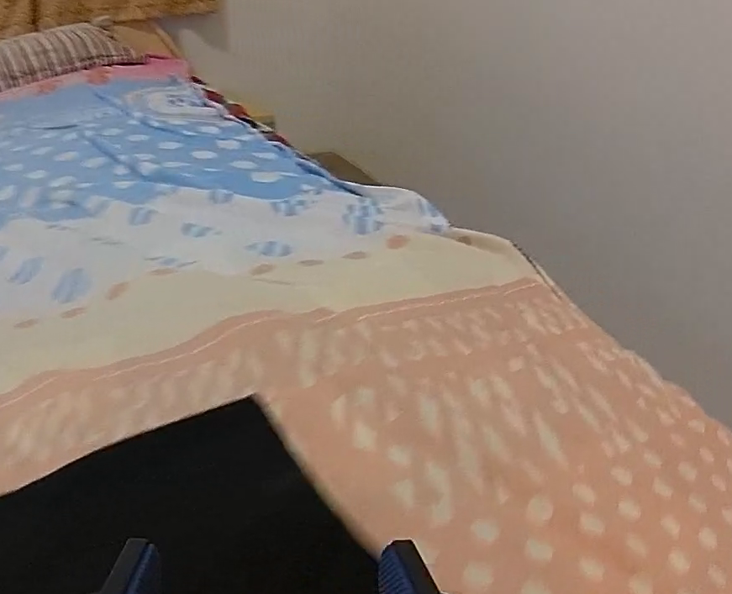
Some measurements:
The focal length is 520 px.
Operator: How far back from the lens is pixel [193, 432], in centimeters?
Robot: 19.6
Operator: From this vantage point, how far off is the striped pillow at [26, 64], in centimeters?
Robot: 106.1
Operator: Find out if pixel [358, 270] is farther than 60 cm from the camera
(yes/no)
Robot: no
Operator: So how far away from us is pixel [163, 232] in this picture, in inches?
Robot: 13.9
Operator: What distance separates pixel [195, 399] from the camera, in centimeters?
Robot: 21.4
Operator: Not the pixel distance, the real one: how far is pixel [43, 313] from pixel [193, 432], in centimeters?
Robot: 15.0
